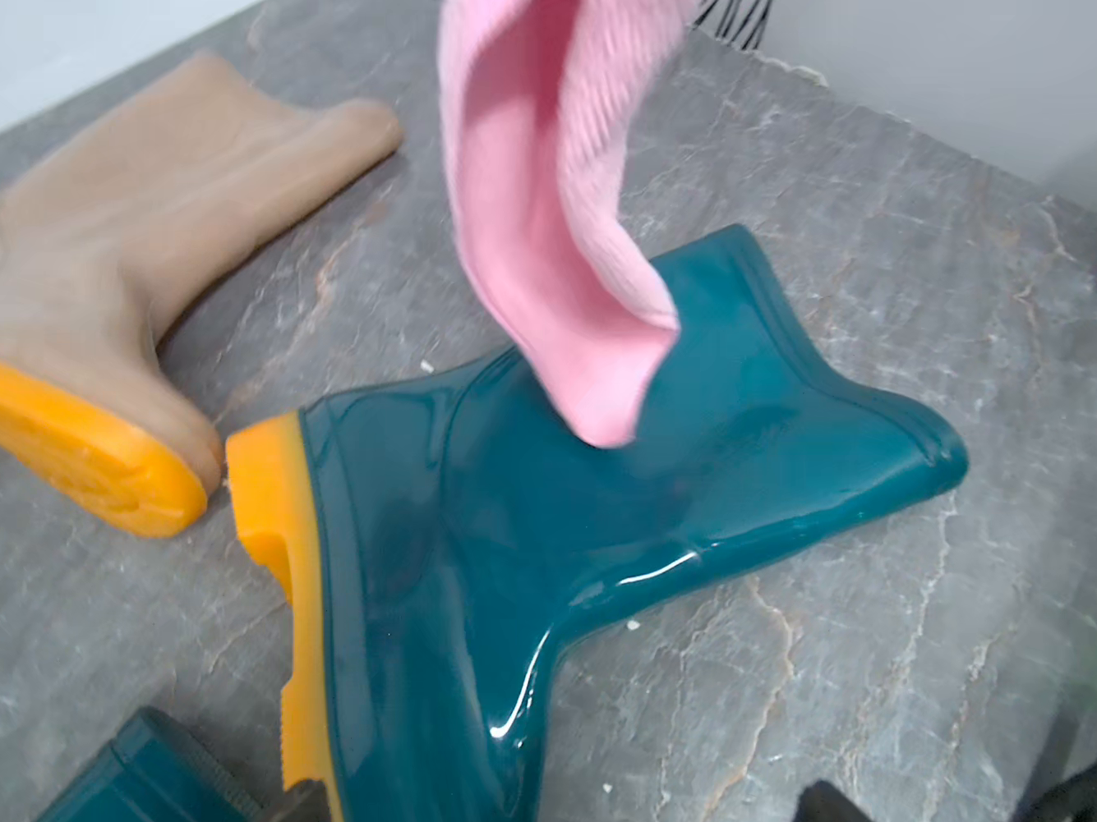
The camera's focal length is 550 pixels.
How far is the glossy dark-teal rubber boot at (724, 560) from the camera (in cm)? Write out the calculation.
Actual size ≈ 26.3 cm
Endpoints: (283, 746), (966, 459)
Size in the image = √((966 − 283)² + (746 − 459)²) = 741 px
Distance from the camera = focal length × actual size / size in the image = 550 × 26.3 / 741 = 19.5 cm
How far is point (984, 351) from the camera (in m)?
0.288
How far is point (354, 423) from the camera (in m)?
0.216
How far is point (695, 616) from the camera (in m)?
0.233
